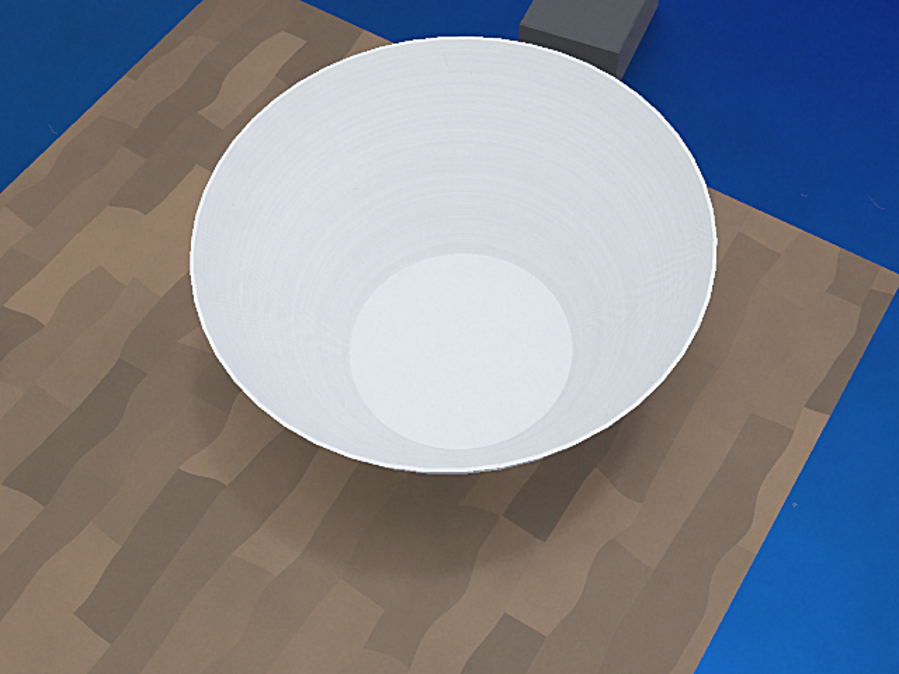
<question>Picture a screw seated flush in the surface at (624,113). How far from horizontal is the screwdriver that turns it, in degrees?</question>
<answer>19°</answer>
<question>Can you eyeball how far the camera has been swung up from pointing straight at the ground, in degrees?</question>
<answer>29°</answer>
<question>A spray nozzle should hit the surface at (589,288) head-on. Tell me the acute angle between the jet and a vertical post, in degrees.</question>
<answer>60°</answer>
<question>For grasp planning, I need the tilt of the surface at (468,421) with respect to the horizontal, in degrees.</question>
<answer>0°</answer>
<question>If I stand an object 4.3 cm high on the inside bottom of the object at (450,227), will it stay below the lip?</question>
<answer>yes</answer>
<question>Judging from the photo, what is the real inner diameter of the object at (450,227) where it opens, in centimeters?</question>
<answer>17.7 cm</answer>
